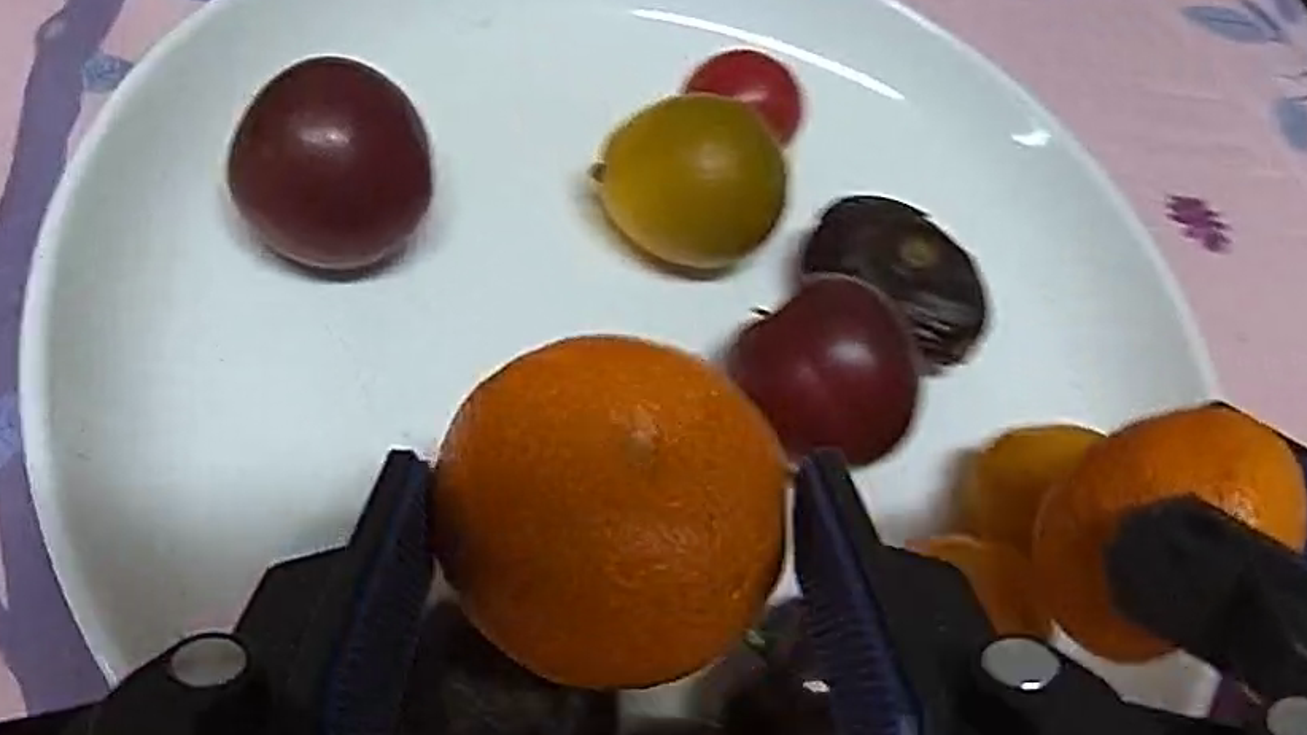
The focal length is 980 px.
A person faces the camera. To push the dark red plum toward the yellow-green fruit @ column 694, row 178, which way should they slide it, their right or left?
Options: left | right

left

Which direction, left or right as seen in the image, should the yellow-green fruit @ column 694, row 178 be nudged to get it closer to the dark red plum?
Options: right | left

left

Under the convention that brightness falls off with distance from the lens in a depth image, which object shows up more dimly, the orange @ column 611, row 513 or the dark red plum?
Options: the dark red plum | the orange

the dark red plum

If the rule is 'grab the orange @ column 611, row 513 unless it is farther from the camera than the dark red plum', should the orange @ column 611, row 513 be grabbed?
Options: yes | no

yes

